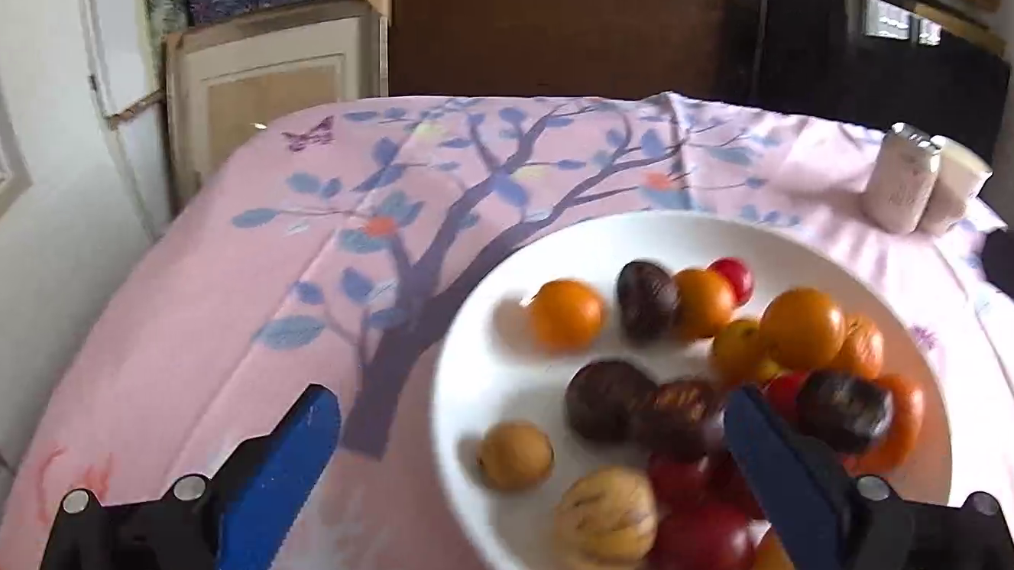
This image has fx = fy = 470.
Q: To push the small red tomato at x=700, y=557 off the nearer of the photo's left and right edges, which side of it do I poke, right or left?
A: left
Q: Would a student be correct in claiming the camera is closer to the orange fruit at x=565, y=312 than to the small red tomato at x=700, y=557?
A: no
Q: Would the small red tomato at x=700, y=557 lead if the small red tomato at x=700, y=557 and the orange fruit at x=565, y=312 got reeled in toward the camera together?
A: yes
